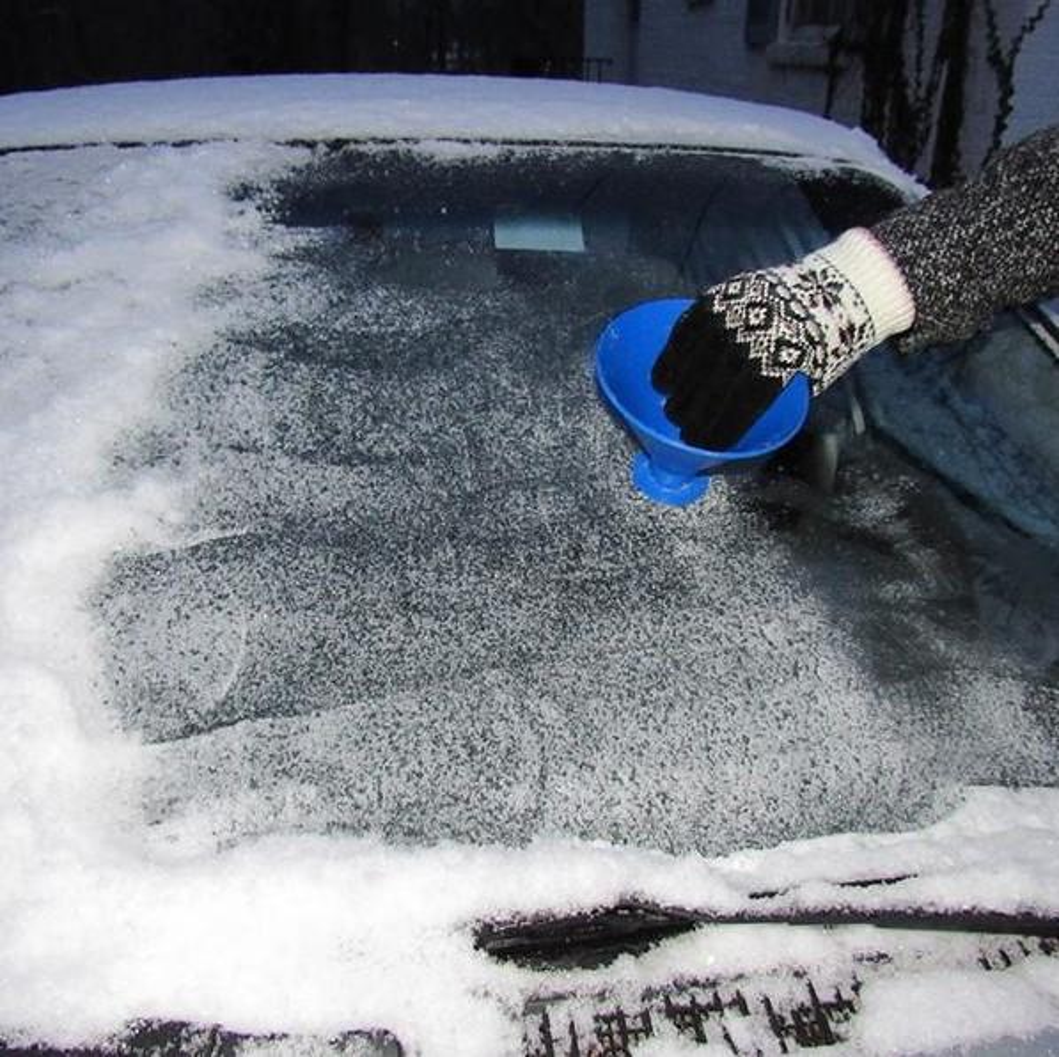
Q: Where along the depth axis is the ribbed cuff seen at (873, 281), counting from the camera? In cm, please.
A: Roughly 99.1 cm from the viewpoint.
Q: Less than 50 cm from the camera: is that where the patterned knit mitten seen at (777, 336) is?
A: No.
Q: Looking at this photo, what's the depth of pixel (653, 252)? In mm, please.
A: 1176 mm from the camera.
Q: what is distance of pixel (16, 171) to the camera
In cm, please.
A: 117.3 cm.
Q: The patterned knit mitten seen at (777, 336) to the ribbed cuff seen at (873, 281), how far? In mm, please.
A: Looks like 101 mm.
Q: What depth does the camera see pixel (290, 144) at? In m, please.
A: That's 1.224 m.
